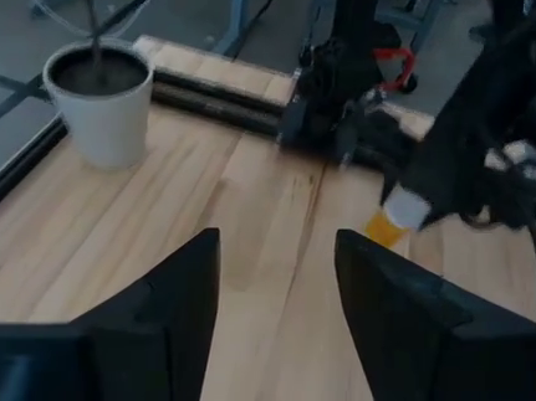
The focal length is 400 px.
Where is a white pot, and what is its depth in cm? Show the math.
Location: (105, 119)
Edge pixels: (52, 99), (148, 108)
Apparent size = sqrt((148 - 52)^2 + (108 - 99)^2) = 96 px
Actual size ≈ 11.4 cm
Depth = focal length * actual size / apparent size = 400 * 11.4 / 96 = 47.5 cm
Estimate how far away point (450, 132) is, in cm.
36.1
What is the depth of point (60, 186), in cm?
55.0
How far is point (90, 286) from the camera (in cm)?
46.0
